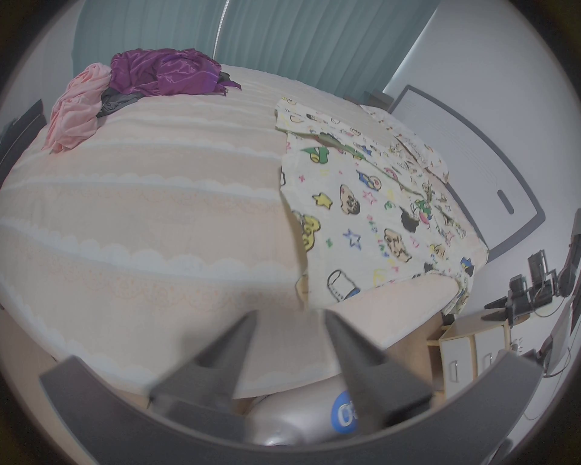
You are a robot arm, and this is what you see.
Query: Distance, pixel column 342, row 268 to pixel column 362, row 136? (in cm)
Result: 45.7
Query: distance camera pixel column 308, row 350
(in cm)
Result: 9.3
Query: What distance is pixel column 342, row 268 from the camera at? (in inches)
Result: 5.0
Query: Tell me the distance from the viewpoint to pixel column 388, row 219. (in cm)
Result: 19.9
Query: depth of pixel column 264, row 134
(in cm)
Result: 21.9
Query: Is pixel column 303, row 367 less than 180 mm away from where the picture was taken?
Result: Yep.
